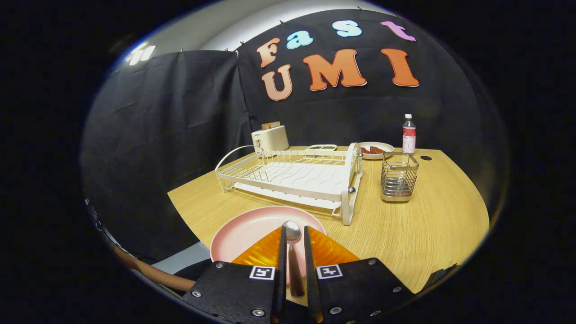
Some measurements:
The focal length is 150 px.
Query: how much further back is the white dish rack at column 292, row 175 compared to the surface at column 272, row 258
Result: Approximately 37.2 centimeters.
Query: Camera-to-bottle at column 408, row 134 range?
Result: Somewhere near 43.7 centimeters.
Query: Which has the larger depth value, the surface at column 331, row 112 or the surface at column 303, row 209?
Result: Looks like the surface at column 331, row 112.
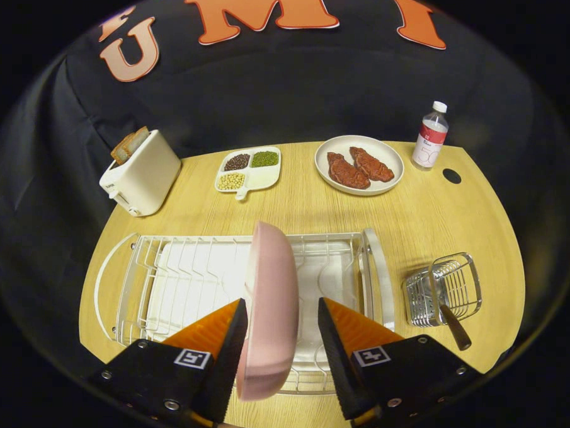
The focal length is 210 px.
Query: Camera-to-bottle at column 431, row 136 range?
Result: Somewhere near 31.3 centimeters.
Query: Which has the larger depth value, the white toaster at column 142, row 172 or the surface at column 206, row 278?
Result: Looks like the white toaster at column 142, row 172.
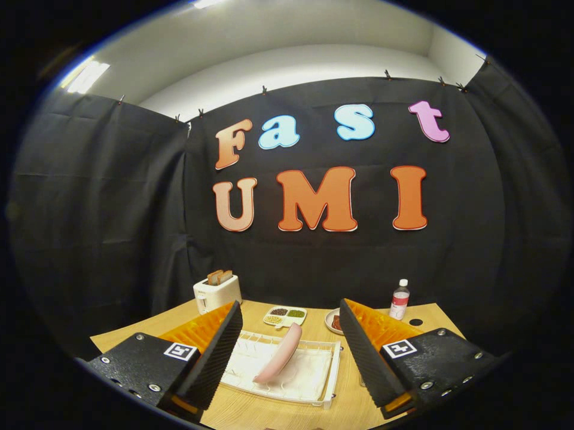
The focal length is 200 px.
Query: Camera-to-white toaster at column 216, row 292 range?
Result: Somewhere near 59.1 centimeters.
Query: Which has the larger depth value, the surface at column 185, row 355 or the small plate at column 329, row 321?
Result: Looks like the small plate at column 329, row 321.
